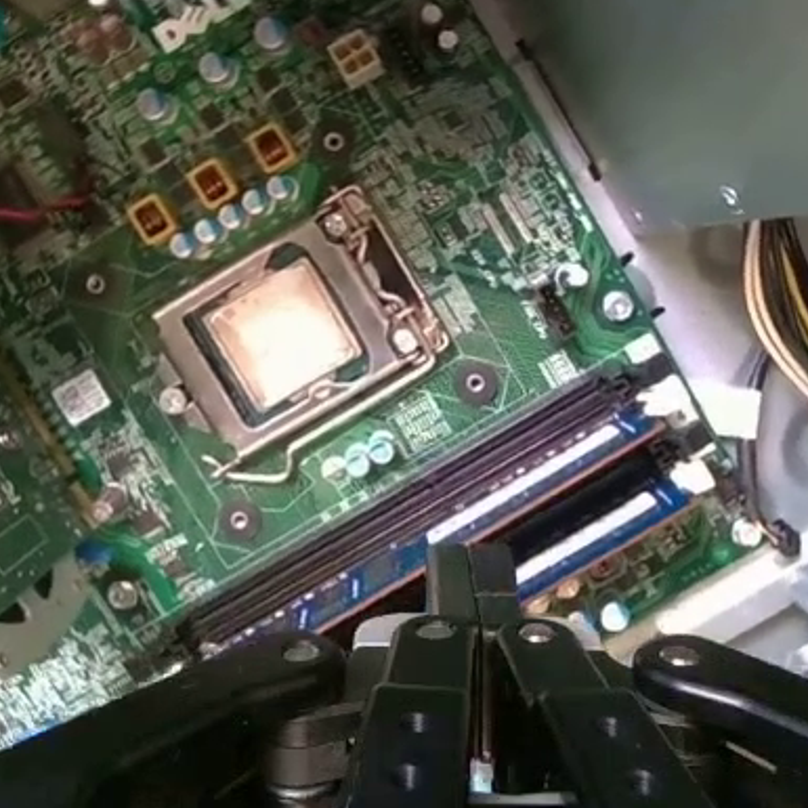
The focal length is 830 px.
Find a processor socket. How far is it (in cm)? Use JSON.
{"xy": [317, 324], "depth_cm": 21.9}
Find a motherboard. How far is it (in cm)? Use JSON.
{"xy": [200, 292], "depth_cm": 22.0}
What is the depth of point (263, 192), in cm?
22.1
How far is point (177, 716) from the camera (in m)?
0.092
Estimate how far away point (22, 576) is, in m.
0.180
